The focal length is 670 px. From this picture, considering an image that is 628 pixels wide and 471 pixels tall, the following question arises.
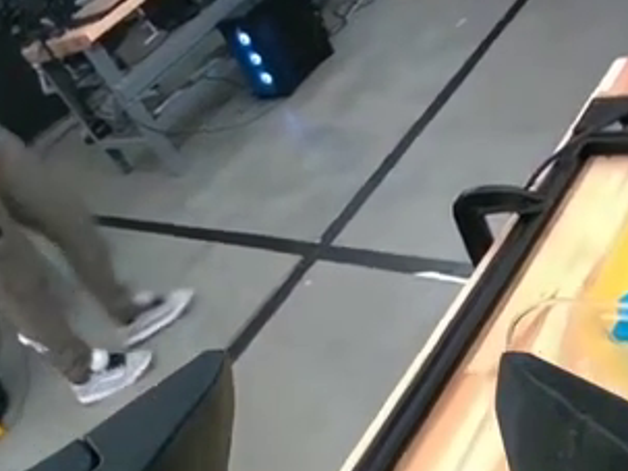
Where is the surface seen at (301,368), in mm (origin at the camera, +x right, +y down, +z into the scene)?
(-38, 394, 1974)

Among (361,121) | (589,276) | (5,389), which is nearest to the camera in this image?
(589,276)

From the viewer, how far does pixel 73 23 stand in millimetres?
3454

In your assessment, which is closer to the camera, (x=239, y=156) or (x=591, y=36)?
(x=591, y=36)

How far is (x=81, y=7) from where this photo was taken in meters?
3.592

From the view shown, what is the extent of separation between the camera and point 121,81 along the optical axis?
3.457 m

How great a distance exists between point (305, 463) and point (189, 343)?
804 millimetres

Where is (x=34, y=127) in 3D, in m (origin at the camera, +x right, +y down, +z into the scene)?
(-2.102, -0.804, 5.058)

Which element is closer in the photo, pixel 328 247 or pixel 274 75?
pixel 328 247

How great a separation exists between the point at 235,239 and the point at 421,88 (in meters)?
1.100

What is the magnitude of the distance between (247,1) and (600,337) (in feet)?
11.456

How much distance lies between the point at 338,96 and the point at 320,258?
1.306m

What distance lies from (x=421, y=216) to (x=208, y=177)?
4.670 ft

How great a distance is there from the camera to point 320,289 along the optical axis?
7.369ft

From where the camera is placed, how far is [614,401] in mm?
84

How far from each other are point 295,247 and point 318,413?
2.752ft

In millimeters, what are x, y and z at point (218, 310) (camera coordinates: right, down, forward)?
(-346, 272, 2421)

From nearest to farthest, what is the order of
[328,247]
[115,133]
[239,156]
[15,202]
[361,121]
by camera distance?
1. [15,202]
2. [328,247]
3. [361,121]
4. [239,156]
5. [115,133]

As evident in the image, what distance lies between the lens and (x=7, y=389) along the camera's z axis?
106.82 inches

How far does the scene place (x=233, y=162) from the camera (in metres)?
3.388

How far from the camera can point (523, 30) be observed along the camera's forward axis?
3059 millimetres

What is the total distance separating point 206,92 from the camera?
4190 millimetres

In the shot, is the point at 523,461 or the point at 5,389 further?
the point at 5,389
